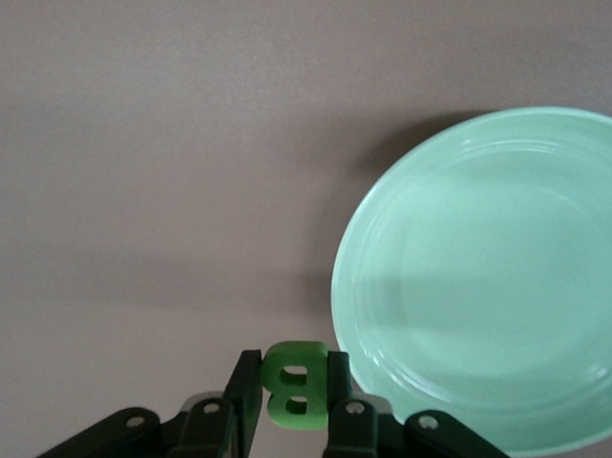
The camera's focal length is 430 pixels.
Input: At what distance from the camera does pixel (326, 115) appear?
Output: 9.1 in
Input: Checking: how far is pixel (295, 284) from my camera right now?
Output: 10.2 in
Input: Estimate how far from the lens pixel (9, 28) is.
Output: 9.3 in
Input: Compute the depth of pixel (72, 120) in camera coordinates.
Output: 9.7 in
